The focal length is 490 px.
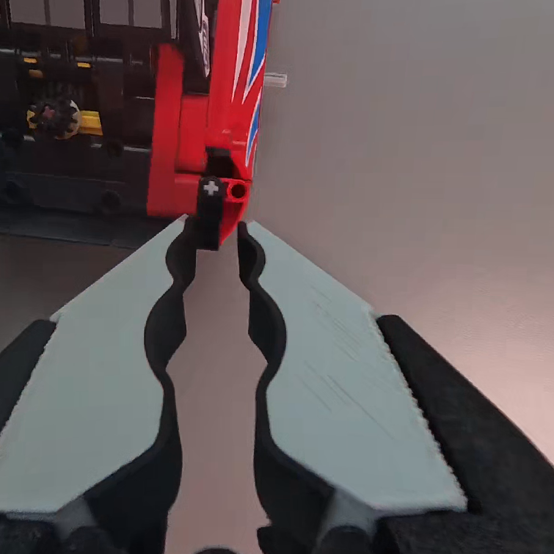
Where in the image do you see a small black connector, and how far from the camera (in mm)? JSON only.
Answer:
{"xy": [210, 194], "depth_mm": 145}

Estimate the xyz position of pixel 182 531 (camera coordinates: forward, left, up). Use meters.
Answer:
(0.224, 0.046, -0.117)

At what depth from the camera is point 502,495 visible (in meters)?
0.069

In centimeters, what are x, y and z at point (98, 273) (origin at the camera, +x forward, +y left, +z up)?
(20.2, 7.8, 0.2)

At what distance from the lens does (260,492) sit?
80mm

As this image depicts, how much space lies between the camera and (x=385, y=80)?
194 millimetres

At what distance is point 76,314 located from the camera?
0.304ft

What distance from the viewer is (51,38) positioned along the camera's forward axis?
128 mm

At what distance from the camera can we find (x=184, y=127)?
14.4 cm

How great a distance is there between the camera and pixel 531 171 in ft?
0.662

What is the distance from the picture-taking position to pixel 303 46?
190 mm

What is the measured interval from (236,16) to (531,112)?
0.122 metres
